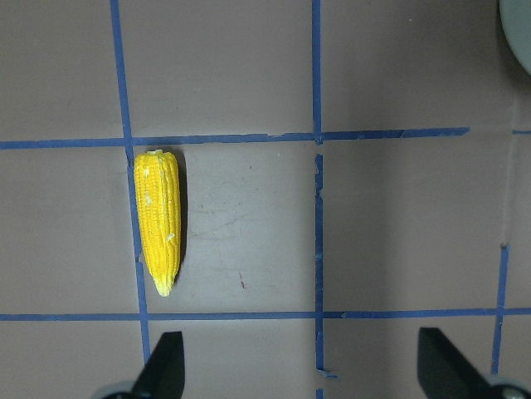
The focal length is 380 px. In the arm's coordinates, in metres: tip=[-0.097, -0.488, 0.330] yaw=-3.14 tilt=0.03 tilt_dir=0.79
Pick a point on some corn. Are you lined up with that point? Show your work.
Corn: at (155, 166)
Spot straight below the gripper: (285, 209)
Error right in the image: about -0.150 m
Error up in the image: about 0.059 m
Image right, in the arm's axes = (cos(yaw), sin(yaw)) = (cos(-3.14), sin(-3.14)) = (-1.000, -0.002)
Image up, in the arm's axes = (-sin(yaw), cos(yaw)) = (0.002, -1.000)
Move = error right * image right + error up * image up = -0.150 * (-1.000, -0.002) + 0.059 * (0.002, -1.000) = (0.150, -0.059) m
New position = tip + move = (-0.097, -0.488) + (0.150, -0.059) = (0.053, -0.547) m
Length of the move = sqrt(0.150^2 + (-0.059)^2) = 0.161 m
Lined up (within 0.02 m)? 0.161 >= 0.02, so no
